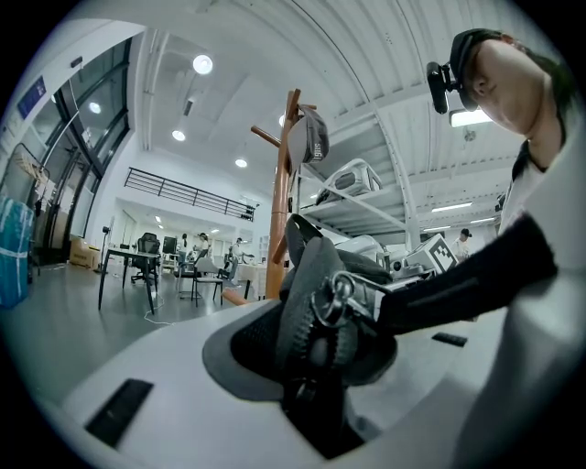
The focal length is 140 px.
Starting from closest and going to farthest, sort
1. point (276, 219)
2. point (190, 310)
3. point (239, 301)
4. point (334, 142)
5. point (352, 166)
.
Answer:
1. point (239, 301)
2. point (276, 219)
3. point (352, 166)
4. point (334, 142)
5. point (190, 310)

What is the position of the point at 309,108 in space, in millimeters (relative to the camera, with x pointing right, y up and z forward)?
(41, 338, 302)

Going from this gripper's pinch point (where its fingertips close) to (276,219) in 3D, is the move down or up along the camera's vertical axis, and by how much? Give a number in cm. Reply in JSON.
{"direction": "up", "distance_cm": 7.8}

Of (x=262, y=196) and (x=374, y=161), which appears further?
(x=262, y=196)

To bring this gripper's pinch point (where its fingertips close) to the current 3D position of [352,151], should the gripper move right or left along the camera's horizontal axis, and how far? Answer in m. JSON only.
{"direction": "right", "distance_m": 0.376}

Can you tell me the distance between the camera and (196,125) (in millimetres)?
3411

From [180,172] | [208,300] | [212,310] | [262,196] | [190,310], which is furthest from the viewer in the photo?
[262,196]

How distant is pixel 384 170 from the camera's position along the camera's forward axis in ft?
3.051

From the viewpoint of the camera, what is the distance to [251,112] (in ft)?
11.400

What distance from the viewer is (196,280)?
1857 mm

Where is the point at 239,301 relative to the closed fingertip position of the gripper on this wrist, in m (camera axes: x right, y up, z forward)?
(-0.102, -0.065, 0.101)

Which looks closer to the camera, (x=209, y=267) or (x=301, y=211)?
(x=301, y=211)

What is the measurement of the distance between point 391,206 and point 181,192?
21.138 feet

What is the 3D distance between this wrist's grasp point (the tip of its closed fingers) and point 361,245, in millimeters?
570

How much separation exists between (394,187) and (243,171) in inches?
265.63

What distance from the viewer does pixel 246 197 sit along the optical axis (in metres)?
6.562

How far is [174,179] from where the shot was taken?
13.853 feet

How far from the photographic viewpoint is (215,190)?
18.043ft

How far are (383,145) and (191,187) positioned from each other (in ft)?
20.946

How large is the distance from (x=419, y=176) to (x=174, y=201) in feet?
23.856

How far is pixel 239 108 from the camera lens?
3.279m

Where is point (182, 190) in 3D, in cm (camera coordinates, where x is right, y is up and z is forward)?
(-443.8, 166.7, 445.8)

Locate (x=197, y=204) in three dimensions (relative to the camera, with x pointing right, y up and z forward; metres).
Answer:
(-3.994, 1.124, 4.916)

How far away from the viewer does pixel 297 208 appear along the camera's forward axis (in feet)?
2.644

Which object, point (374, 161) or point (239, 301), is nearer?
point (239, 301)

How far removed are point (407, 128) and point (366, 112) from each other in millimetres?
767

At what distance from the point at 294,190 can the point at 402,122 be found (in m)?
1.899
